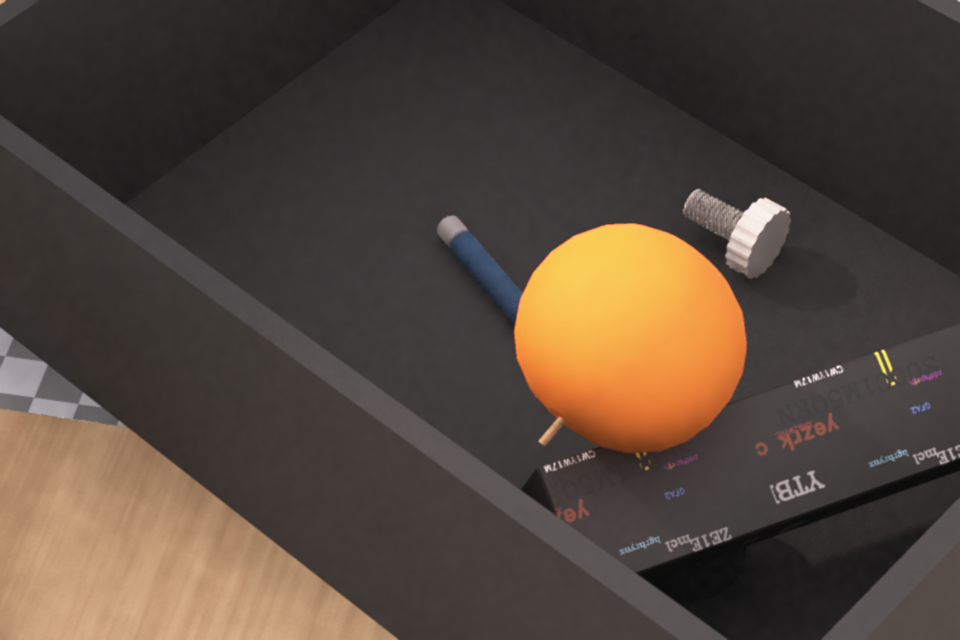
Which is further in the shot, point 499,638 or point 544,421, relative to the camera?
point 544,421

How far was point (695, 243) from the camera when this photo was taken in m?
0.92

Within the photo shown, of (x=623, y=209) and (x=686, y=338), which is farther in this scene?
(x=623, y=209)

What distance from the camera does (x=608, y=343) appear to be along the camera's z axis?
0.72m

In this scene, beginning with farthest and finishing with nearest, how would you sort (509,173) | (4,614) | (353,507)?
(509,173) > (4,614) > (353,507)

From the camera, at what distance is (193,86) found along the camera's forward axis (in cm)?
93.6

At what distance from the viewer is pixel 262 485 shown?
32.11 inches

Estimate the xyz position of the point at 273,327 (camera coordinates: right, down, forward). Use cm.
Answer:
(-6.3, 0.2, 74.4)

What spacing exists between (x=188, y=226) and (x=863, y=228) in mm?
257

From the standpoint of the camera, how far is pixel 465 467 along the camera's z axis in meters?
0.71

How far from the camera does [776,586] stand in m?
0.82

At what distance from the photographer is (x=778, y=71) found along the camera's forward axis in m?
0.91

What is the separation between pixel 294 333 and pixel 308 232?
0.624 feet

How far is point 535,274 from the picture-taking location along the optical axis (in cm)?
74.8

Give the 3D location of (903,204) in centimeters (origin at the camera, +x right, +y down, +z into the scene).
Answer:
(15.7, -4.3, 90.1)

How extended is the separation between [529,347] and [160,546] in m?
0.18

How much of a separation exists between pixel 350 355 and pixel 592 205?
11.5 cm
